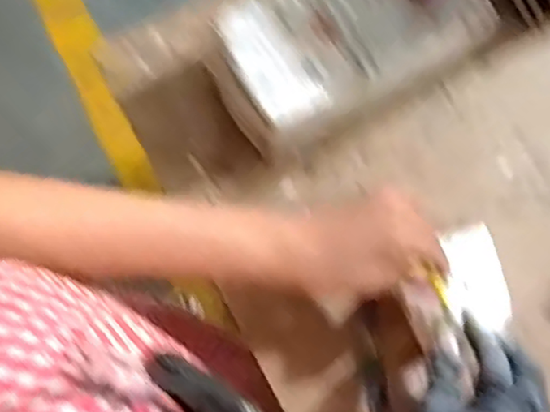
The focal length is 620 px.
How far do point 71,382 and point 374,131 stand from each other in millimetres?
433

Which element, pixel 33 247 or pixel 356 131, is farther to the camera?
pixel 356 131

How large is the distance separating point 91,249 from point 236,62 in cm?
20.6

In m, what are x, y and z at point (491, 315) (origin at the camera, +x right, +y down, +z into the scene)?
(0.178, 0.090, 0.515)

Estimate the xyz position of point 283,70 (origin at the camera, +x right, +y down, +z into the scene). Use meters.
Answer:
(0.006, -0.109, 0.493)

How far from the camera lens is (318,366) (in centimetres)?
55.4

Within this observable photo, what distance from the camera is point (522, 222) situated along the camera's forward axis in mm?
589

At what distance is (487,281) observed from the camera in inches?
21.09

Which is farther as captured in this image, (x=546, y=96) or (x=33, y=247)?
(x=546, y=96)

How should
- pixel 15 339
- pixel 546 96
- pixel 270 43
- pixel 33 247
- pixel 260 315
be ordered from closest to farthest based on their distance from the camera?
1. pixel 15 339
2. pixel 33 247
3. pixel 270 43
4. pixel 260 315
5. pixel 546 96

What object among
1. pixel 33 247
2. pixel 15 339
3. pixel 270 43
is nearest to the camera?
pixel 15 339

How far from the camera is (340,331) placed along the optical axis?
0.557m

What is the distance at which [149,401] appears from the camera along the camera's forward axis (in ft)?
0.752

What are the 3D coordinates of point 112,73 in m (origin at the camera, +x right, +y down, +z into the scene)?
(-0.156, -0.128, 0.586)

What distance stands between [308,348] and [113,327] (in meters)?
0.321

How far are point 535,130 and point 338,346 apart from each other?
0.945 feet

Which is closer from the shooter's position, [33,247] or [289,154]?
[33,247]

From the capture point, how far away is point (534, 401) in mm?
454

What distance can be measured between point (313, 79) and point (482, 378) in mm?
261

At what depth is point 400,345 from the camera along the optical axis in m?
0.532

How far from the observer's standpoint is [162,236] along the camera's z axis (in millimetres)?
373

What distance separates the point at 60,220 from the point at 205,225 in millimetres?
86

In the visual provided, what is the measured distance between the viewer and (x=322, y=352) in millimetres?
557
